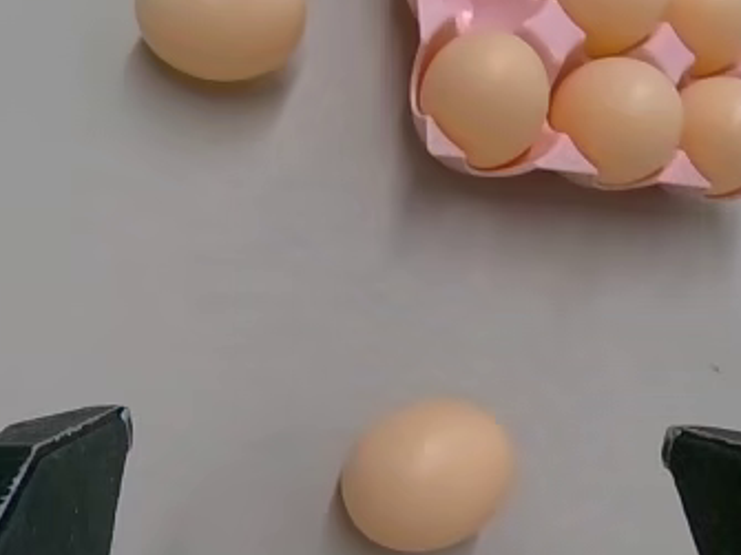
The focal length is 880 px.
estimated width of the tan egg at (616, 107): 41 millimeters.
